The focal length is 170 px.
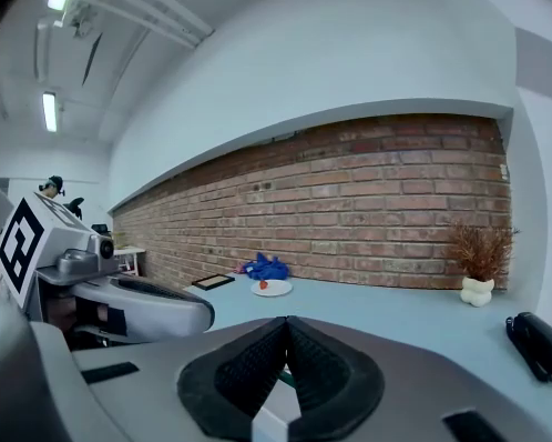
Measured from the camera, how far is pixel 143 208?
178.6 centimetres

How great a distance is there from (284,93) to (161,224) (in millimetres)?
1528

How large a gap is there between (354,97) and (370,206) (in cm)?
40.4

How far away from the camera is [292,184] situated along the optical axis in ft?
2.488

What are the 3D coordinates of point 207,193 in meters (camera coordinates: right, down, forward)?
(-0.451, -0.183, 1.077)

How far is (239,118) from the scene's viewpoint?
0.765 m

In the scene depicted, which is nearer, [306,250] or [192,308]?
[192,308]

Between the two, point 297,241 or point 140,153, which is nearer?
point 297,241

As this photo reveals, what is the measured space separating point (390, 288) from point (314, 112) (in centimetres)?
72.1

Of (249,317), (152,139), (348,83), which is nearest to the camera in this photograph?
(249,317)

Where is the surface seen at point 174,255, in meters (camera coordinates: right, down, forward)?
(-0.885, 0.289, 1.325)

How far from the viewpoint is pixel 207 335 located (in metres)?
0.072

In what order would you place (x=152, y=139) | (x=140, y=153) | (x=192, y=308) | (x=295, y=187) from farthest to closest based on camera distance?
(x=140, y=153) → (x=152, y=139) → (x=295, y=187) → (x=192, y=308)

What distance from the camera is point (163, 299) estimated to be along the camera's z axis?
10.2 centimetres

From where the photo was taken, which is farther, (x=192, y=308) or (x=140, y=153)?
(x=140, y=153)

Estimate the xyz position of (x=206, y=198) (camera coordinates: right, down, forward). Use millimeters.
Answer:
(-460, -155, 1081)

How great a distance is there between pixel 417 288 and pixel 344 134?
2.216 ft

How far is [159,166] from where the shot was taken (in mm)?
1250

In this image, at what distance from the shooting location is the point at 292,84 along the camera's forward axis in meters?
0.620

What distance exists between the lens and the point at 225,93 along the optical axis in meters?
0.842

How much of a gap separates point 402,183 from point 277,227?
55.9 cm

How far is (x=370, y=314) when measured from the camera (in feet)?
1.219

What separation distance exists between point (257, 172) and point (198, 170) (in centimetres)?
54.5
